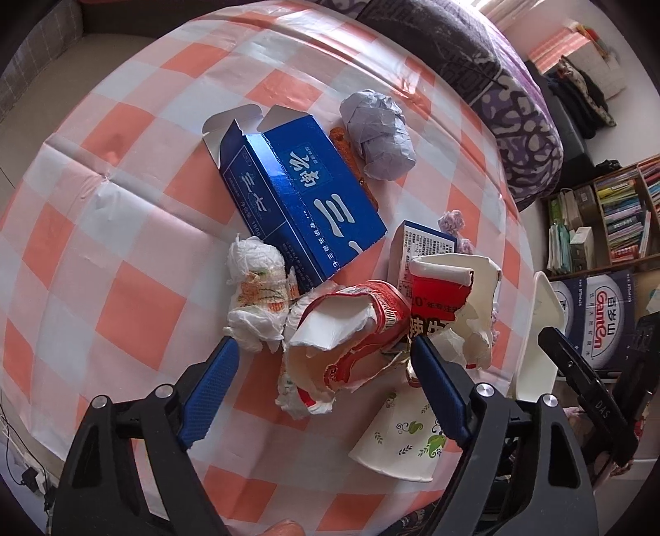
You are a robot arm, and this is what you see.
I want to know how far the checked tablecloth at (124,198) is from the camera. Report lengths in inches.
5.3

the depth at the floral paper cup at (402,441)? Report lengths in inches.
6.1

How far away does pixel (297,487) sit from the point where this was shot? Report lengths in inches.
5.9

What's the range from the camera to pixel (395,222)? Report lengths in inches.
8.6

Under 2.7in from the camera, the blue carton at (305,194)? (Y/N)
N

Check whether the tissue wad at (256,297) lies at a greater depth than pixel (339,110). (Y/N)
N

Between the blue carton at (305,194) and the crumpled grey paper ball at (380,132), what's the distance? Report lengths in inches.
3.6

